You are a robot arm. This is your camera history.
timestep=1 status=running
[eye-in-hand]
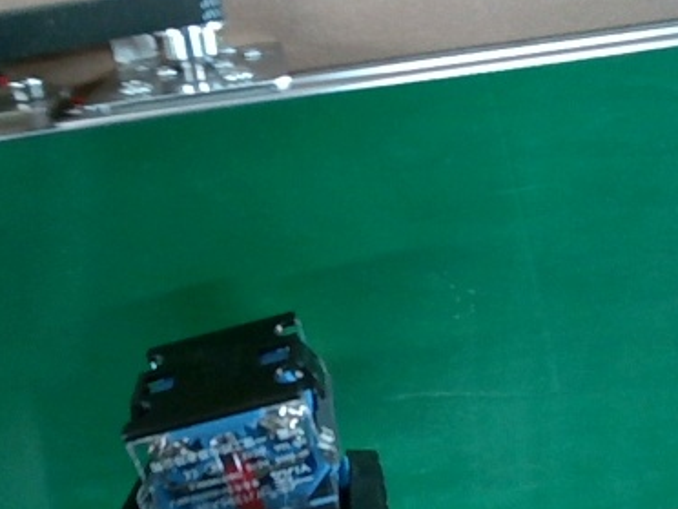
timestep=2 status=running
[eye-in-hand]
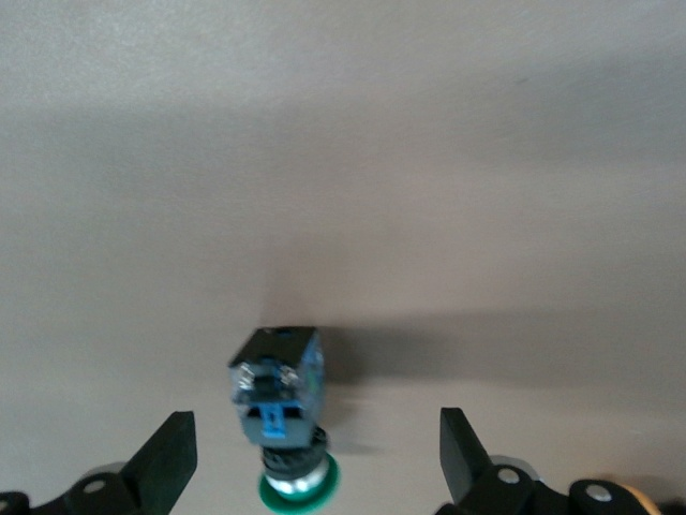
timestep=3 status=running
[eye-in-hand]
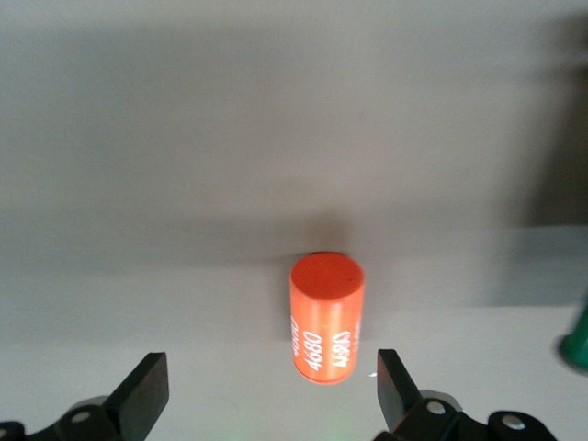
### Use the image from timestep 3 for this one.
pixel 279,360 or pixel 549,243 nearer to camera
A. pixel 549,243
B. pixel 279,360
A.

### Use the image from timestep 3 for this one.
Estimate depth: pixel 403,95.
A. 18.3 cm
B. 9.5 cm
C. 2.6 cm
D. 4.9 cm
A.

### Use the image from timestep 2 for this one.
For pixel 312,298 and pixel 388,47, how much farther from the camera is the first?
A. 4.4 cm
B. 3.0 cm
A.

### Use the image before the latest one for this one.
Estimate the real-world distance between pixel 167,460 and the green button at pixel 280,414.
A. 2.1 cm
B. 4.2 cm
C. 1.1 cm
B.

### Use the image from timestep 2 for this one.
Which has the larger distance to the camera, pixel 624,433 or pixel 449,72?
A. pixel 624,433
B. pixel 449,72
A.

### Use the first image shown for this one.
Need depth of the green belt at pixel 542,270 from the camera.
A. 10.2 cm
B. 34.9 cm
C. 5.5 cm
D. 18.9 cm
D.

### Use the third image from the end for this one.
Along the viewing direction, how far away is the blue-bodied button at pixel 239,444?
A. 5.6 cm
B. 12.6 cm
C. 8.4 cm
B.

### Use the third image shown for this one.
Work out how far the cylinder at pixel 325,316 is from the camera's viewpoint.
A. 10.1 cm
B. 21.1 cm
B.

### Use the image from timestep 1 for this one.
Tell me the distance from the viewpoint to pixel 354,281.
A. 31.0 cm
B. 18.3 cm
B.

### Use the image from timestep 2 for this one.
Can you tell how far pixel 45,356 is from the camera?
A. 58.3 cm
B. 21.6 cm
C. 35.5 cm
B.

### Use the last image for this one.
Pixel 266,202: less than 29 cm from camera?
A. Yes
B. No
A.

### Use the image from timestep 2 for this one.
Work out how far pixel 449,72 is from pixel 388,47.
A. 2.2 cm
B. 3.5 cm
A.

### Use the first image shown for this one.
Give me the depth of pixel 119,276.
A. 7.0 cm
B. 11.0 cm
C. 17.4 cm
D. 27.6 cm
C.

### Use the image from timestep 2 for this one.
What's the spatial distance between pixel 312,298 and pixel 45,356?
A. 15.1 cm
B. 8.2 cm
A.

